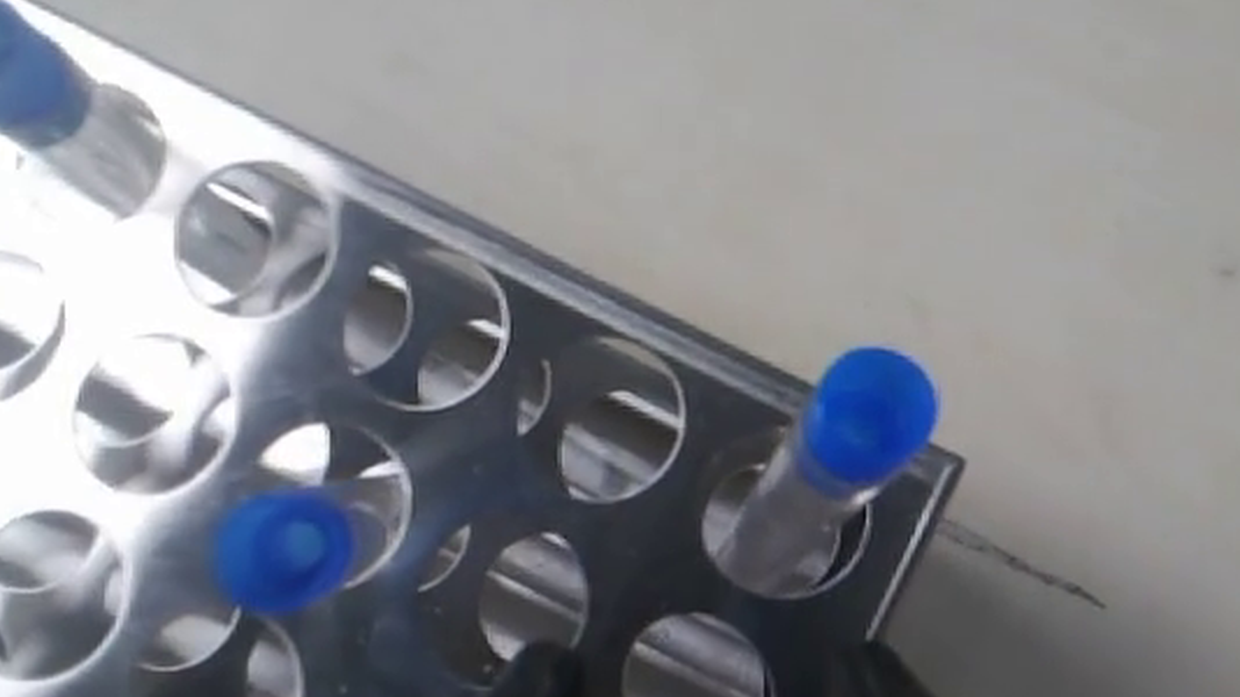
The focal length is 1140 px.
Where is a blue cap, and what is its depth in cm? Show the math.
Location: (284, 547)
Opposite edges: (284, 493), (284, 612)
Size in the image = 612 - 493 = 119 px
Actual size ~ 1.1 cm
Depth = focal length * actual size / size in the image = 1140 * 1.1 / 119 = 10.5 cm
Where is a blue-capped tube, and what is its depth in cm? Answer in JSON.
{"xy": [867, 419], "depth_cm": 10.7}
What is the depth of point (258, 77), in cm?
25.0
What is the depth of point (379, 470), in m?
0.15
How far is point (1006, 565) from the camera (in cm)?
22.4
